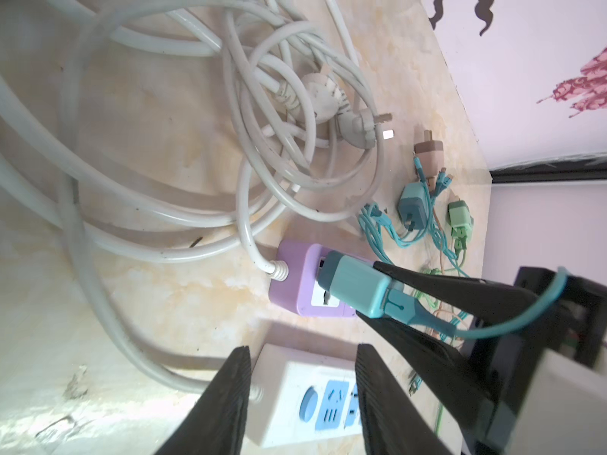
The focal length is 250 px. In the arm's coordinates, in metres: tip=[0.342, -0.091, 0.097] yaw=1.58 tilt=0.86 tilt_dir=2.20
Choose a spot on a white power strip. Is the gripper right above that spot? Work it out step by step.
White power strip: pixel (306, 408)
Going straight down, the gripper lands at: (201, 304)
Gap right in the image ≈ 0.062 m
Gap up in the image ≈ -0.076 m
Image right, in the arm's axes = (cos(yaw), sin(yaw)) = (cos(1.58), sin(1.58)) = (-0.009, 1.000)
Image up, in the arm's axes = (-sin(yaw), cos(yaw)) = (-1.000, -0.009)
Move = gap right × image right + gap up × image up = 0.062 × (-0.009, 1.000) + (-0.076) × (-1.000, -0.009) = (0.075, 0.063) m
Target = tip + move = (0.342, -0.091) + (0.075, 0.063) = (0.417, -0.028) m
Length of the move = √(0.075² + 0.063²) = 0.098 m
Lined up (within 0.02 m)? 0.098 ≥ 0.02, so no
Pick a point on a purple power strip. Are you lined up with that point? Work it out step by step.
Purple power strip: pixel (291, 292)
Going straight down, the gripper lands at: (201, 304)
Gap right in the image ≈ 0.054 m
Gap up in the image ≈ 0.001 m
Image right, in the arm's axes = (cos(yaw), sin(yaw)) = (cos(1.58), sin(1.58)) = (-0.009, 1.000)
Image up, in the arm's axes = (-sin(yaw), cos(yaw)) = (-1.000, -0.009)
Move = gap right × image right + gap up × image up = 0.054 × (-0.009, 1.000) + 0.001 × (-1.000, -0.009) = (-0.001, 0.054) m
Target = tip + move = (0.342, -0.091) + (-0.001, 0.054) = (0.341, -0.037) m
Length of the move = √((-0.001)² + 0.054²) = 0.054 m
Lined up (within 0.02 m)? 0.054 ≥ 0.02, so no
